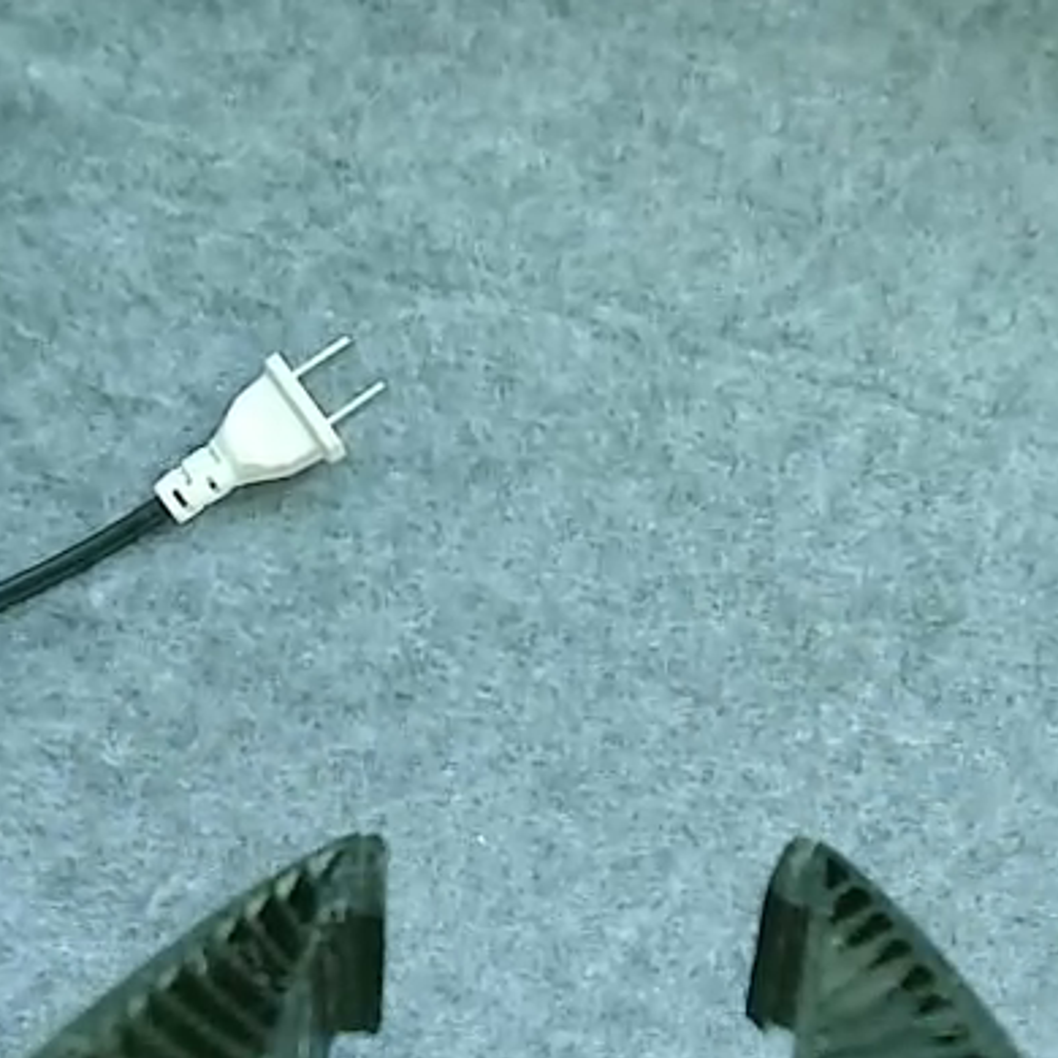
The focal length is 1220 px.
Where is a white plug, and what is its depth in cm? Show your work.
Pixel: (275, 432)
Opposite edges: (249, 386), (285, 476)
Size in the image = √((285 - 249)² + (476 - 386)²) = 97 px
Actual size ≈ 2.0 cm
Distance from the camera = focal length · actual size / size in the image = 1220 · 2.0 / 97 = 25.2 cm
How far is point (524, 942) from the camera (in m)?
0.276
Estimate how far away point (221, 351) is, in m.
0.262
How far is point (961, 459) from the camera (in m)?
0.302
